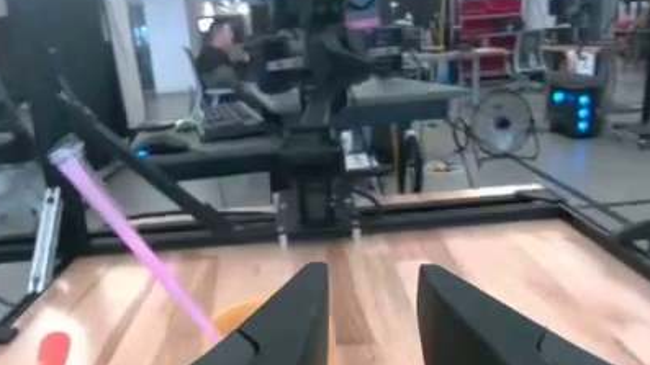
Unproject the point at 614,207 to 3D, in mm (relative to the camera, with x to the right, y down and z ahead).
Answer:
(1636, 140, 2988)

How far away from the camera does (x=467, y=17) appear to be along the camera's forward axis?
4.621m

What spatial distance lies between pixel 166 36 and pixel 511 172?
2868 millimetres

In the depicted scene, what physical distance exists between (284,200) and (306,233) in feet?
0.477

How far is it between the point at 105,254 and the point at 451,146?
3.377 meters

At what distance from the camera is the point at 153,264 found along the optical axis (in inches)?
9.89

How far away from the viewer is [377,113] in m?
1.155

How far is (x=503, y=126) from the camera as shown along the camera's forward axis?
4.013 m

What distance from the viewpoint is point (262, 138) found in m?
1.189

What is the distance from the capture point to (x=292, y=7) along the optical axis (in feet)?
2.116

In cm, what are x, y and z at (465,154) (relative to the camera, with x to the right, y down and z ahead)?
(99.5, -19.4, 376.9)

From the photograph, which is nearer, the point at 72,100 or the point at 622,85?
the point at 72,100

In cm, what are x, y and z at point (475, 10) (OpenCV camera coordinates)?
(129.8, -147.7, 461.6)

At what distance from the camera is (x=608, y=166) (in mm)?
3685

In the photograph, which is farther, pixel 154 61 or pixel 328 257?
pixel 154 61

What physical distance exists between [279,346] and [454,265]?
607mm

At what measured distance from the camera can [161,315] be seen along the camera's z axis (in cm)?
58.2

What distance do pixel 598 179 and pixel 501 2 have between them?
195.5 centimetres

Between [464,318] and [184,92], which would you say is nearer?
[464,318]

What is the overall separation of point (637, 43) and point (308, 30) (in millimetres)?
4503

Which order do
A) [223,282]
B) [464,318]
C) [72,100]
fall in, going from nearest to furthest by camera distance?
[464,318]
[223,282]
[72,100]

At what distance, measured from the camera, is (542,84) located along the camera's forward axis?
4765 millimetres

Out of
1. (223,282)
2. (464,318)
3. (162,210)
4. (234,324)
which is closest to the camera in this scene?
(464,318)
